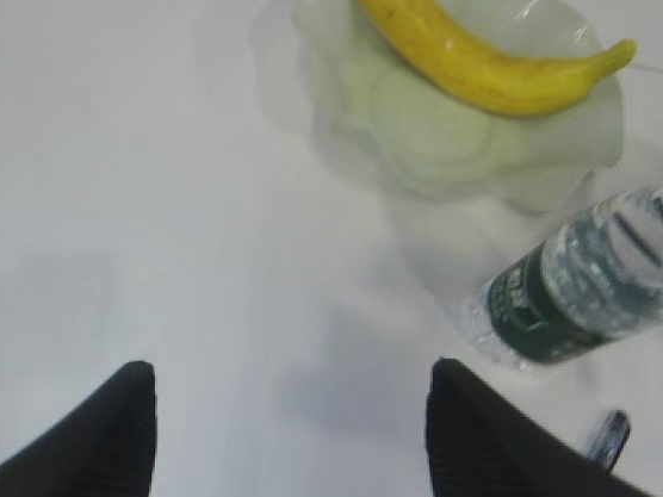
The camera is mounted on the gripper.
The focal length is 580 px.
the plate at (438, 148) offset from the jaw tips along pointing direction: 30.3 centimeters
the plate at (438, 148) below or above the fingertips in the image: above
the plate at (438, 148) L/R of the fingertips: right
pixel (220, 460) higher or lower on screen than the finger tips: lower
